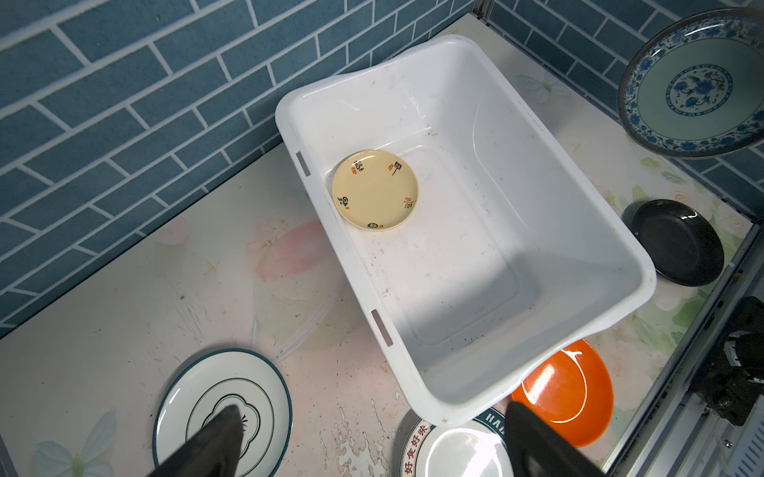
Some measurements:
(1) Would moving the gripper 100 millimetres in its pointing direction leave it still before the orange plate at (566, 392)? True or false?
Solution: true
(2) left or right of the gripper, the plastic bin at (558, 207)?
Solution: Right, judging by the image.
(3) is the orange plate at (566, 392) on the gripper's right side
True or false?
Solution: true
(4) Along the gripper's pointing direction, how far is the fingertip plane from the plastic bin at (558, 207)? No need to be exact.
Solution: Around 29 centimetres to go.
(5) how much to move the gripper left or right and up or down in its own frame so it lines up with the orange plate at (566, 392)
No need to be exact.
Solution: It's 29 centimetres right and 25 centimetres down.
